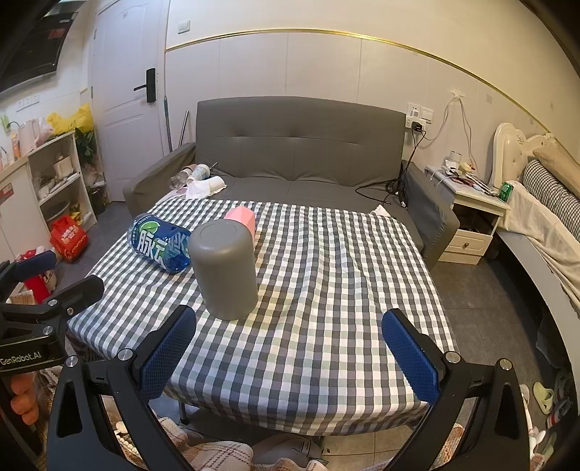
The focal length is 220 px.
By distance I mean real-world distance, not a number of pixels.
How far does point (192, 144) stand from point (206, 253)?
125.0 cm

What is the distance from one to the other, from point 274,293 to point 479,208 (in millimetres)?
1194

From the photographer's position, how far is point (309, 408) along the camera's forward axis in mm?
170

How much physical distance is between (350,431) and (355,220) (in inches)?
14.78

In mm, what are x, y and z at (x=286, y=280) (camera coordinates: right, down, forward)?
(-5, 51, 308)

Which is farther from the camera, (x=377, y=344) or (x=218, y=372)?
(x=377, y=344)

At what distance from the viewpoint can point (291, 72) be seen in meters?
0.954

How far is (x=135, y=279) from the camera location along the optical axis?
28.5cm

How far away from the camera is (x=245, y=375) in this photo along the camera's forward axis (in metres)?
0.195

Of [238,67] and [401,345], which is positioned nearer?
[401,345]

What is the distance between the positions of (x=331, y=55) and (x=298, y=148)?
589 millimetres

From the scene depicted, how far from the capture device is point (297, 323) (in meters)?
0.249

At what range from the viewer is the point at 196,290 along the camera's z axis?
284mm

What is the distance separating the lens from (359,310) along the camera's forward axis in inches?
10.59

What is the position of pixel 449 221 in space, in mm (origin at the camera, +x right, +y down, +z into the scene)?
(582, -82, 667)

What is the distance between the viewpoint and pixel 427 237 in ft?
2.545

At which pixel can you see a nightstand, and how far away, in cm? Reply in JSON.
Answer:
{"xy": [471, 217], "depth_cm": 106.0}

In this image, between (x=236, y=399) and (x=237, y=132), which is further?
(x=237, y=132)
